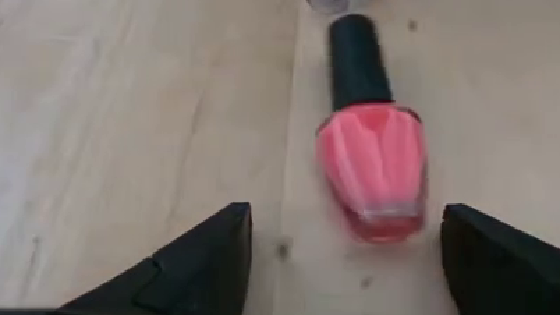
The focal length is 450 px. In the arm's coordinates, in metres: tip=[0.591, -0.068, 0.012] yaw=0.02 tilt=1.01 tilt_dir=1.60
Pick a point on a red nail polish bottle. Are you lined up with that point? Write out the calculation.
Red nail polish bottle: pixel (372, 151)
Going straight down, the gripper lands at: (344, 218)
Offset right in the picture: about 0.005 m
Offset up in the picture: about 0.006 m
Picture right, in the arm's axes = (cos(yaw), sin(yaw)) = (cos(0.02), sin(0.02)) = (1.000, 0.020)
Picture up, in the arm's axes = (-sin(yaw), cos(yaw)) = (-0.020, 1.000)
Move = offset right * picture right + offset up * picture up = 0.005 * (1.000, 0.020) + 0.006 * (-0.020, 1.000) = (0.005, 0.006) m
New position = tip + move = (0.591, -0.068) + (0.005, 0.006) = (0.596, -0.062) m
Length of the move = sqrt(0.005^2 + 0.006^2) = 0.008 m
Lined up (within 0.02 m)? 0.008 < 0.02, so yes
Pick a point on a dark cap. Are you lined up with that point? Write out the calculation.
Dark cap: pixel (360, 82)
Going straight down, the gripper lands at: (344, 218)
Offset right in the picture: about 0.005 m
Offset up in the picture: about 0.026 m
Picture right, in the arm's axes = (cos(yaw), sin(yaw)) = (cos(0.02), sin(0.02)) = (1.000, 0.020)
Picture up, in the arm's axes = (-sin(yaw), cos(yaw)) = (-0.020, 1.000)
Move = offset right * picture right + offset up * picture up = 0.005 * (1.000, 0.020) + 0.026 * (-0.020, 1.000) = (0.004, 0.026) m
New position = tip + move = (0.591, -0.068) + (0.004, 0.026) = (0.595, -0.042) m
Length of the move = sqrt(0.004^2 + 0.026^2) = 0.026 m
Lined up (within 0.02 m)? 0.026 >= 0.02, so no
